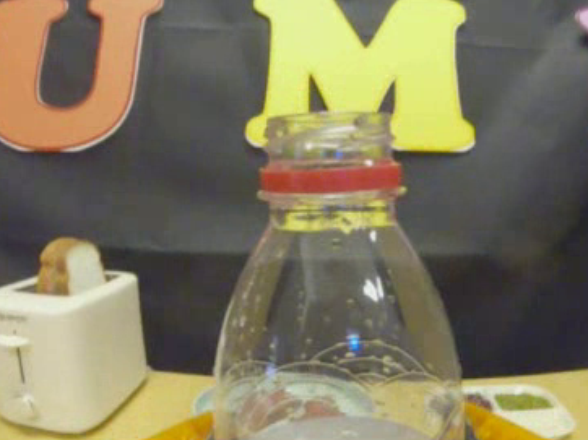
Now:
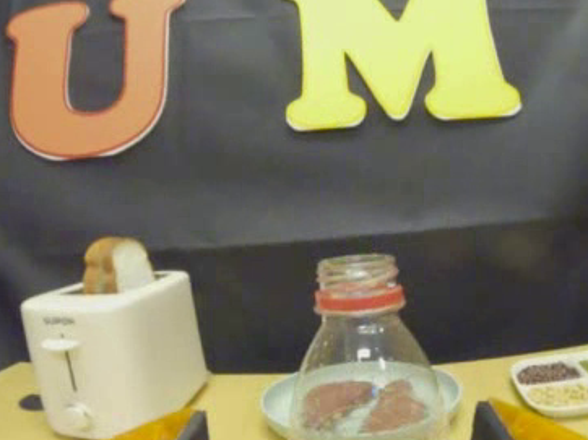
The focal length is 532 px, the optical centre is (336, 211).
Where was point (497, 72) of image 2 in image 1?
[456, 107]
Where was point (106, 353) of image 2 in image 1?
[55, 352]
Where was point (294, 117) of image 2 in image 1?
[253, 133]
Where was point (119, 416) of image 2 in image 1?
[63, 409]
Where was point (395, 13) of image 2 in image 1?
[364, 39]
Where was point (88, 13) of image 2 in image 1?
[67, 8]
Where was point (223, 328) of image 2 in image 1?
[165, 329]
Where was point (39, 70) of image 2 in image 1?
[14, 60]
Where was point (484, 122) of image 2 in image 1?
[436, 155]
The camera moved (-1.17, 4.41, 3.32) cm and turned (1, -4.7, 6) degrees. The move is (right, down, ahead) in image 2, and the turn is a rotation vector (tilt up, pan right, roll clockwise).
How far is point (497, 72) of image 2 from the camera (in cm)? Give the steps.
Match in image 1: (456, 107)
Lens distortion: too large to triangulate
Estimated depth ≈ 72.8 cm
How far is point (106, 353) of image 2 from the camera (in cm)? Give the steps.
Match in image 1: (55, 352)
Lens distortion: too large to triangulate
Estimated depth ≈ 42.8 cm
